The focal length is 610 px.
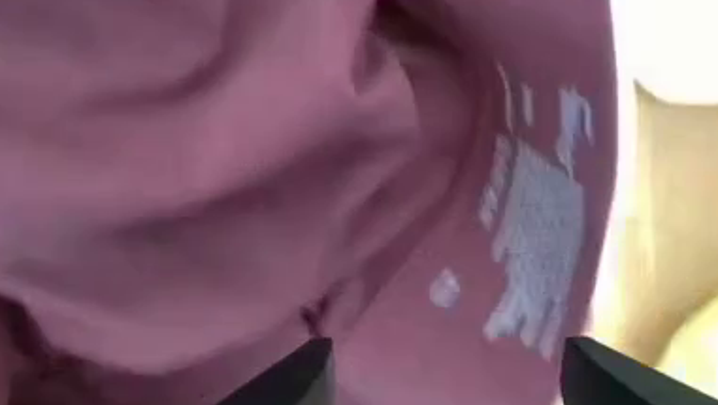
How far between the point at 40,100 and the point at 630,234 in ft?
0.568

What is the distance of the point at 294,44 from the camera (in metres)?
0.138

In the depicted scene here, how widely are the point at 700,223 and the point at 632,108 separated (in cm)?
4.7

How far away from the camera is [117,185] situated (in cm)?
13.9

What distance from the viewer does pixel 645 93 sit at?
0.200m

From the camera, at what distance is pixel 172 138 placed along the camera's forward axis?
13.8 cm

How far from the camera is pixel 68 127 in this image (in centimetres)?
13.4

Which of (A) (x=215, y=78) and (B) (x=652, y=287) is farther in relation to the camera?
(B) (x=652, y=287)

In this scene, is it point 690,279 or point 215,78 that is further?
point 690,279

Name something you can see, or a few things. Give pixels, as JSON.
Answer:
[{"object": "maroon cloth", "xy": [253, 161]}]

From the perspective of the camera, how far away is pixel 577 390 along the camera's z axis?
94 mm

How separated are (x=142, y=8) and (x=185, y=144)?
0.094ft

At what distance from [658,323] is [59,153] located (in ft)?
0.610

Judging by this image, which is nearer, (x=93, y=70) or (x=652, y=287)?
(x=93, y=70)

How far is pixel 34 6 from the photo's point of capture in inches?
5.07

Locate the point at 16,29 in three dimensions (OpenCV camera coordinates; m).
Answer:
(-0.069, -0.035, 0.129)

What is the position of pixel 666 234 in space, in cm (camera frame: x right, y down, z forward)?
(10.5, 1.1, 20.1)

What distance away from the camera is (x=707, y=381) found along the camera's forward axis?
0.635 feet
